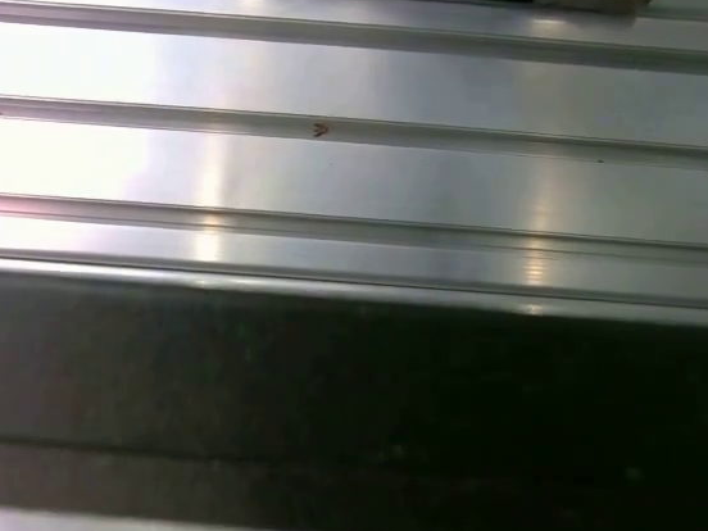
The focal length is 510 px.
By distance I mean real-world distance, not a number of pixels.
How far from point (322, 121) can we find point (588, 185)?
11.0 centimetres

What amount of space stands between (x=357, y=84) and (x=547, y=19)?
82 millimetres

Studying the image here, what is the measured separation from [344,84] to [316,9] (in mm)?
33

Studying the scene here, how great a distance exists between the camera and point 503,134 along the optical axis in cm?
20.8

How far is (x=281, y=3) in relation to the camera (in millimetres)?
213

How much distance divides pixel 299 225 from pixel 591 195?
11.8 centimetres

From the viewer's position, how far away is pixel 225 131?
0.21 meters

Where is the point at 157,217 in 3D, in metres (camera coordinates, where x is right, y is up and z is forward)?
(-0.079, 0.019, 0.203)

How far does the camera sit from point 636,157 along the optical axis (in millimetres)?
209

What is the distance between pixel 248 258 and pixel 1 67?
0.13 metres

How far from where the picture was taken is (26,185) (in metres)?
0.20

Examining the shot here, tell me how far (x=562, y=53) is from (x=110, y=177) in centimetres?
19.1

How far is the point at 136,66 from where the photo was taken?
0.687 feet

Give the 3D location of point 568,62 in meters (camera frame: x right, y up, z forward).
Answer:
(0.088, 0.083, 0.212)

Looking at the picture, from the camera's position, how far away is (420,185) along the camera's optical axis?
20.6cm

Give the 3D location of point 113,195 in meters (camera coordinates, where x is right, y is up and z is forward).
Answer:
(-0.096, 0.028, 0.202)

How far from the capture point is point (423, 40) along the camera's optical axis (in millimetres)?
212

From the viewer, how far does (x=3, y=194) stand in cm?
20.0
